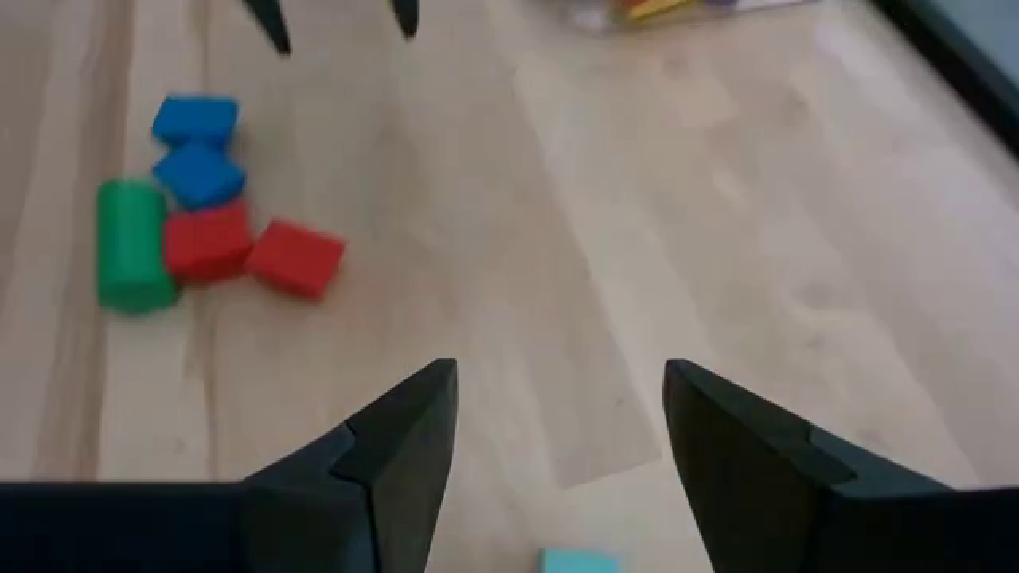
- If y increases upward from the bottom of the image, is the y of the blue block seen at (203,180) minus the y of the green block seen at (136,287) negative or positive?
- Positive
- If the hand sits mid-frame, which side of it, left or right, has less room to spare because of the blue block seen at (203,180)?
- Left
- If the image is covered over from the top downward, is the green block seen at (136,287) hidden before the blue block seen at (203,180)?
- No
